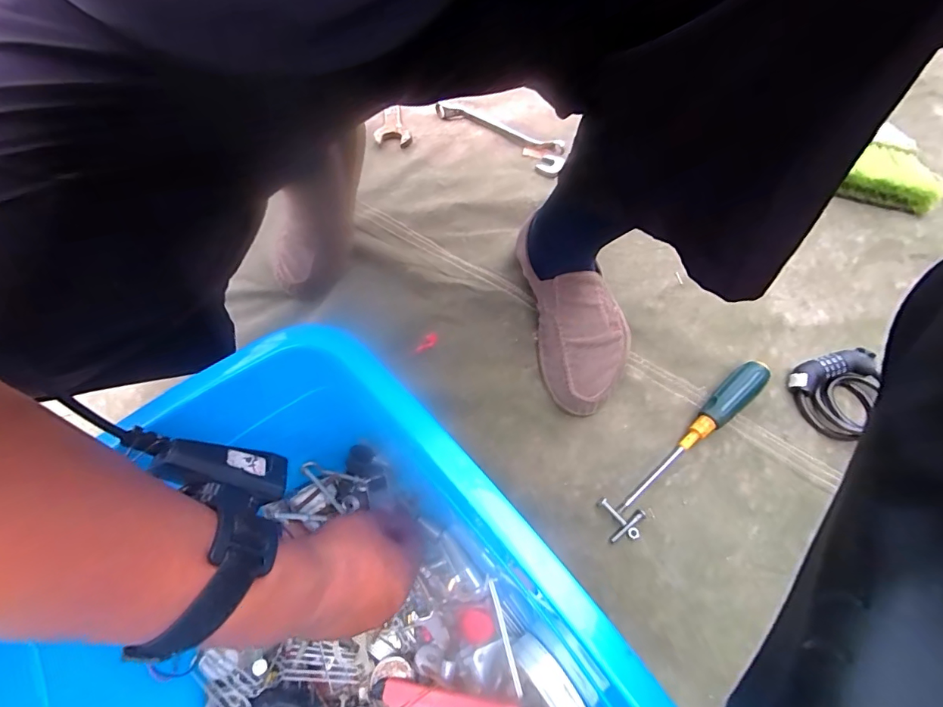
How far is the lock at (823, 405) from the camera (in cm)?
47.6
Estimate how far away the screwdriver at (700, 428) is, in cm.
45.6
